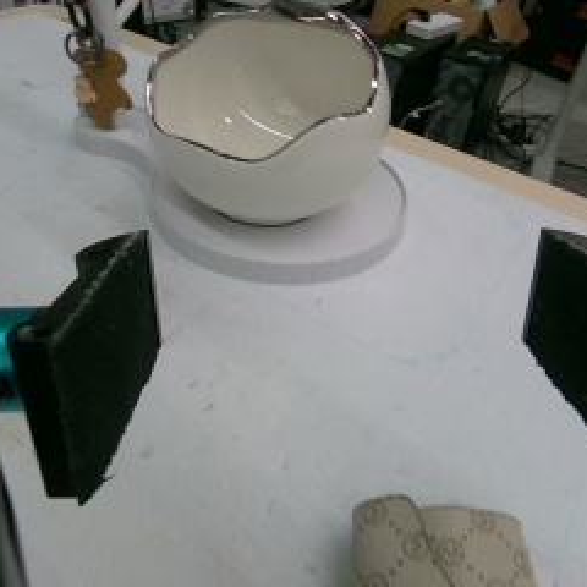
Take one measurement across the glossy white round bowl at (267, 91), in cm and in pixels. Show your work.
Physical span ≈ 12.3 cm
Opposite edges: (155, 142), (388, 87)
Span in pixels = √((388 − 155)² + (142 − 87)²) = 239 px
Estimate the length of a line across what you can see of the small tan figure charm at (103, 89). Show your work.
Physical span ≈ 4.6 cm
Opposite edges: (101, 60), (106, 129)
Span in pixels = √((106 − 101)² + (129 − 60)²) = 69 px
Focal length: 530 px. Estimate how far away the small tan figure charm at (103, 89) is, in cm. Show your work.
Depth = focal length × physical span ÷ span in pixels = 530 × 4.6 ÷ 69 = 35.3 cm
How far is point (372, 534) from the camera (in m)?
0.173
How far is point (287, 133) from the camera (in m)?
0.351
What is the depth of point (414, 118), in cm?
166.3
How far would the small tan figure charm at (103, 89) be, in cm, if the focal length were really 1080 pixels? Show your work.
Depth = focal length × physical span ÷ span in pixels = 1080 × 4.6 ÷ 69 = 72.0 cm
